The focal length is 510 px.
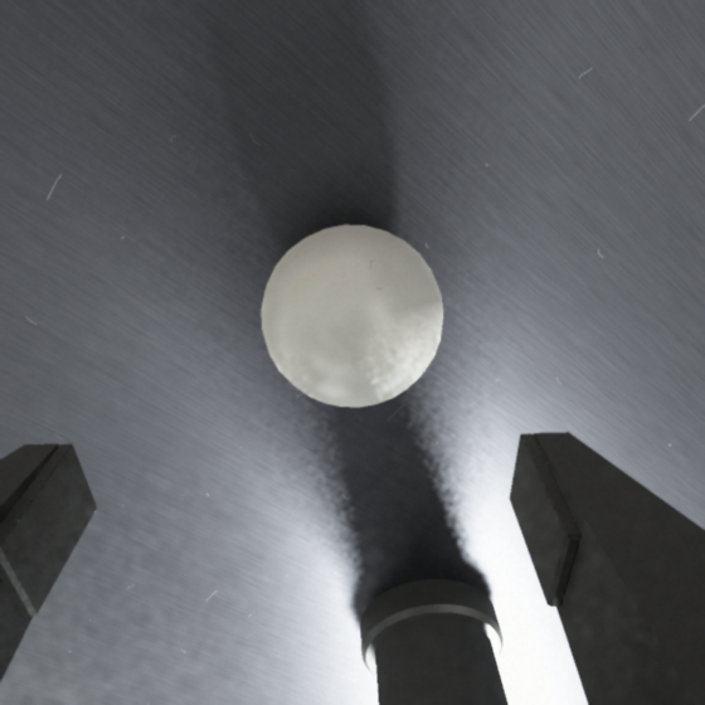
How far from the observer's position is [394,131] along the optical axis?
19.1cm

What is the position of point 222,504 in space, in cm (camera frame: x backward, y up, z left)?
(-28.0, -8.3, 7.1)

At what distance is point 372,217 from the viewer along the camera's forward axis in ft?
0.68

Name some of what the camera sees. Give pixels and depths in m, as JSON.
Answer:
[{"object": "ball", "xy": [351, 315], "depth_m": 0.158}]

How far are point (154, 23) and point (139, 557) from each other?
26.8 centimetres

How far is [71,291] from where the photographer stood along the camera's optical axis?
0.714ft

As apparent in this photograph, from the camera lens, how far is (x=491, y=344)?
9.32 inches

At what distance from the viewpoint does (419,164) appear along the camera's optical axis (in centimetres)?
19.7

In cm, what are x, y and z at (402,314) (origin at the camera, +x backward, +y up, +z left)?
(-16.2, 1.2, -1.6)

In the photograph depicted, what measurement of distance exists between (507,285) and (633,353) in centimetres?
7.4

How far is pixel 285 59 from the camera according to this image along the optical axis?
179 mm

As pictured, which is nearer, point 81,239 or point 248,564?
point 81,239

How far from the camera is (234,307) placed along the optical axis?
0.22 metres

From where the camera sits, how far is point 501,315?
9.05 inches

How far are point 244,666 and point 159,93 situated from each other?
1.161 ft

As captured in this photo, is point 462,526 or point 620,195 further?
point 462,526

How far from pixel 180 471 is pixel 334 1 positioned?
0.22 meters

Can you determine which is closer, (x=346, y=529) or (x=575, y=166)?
(x=575, y=166)
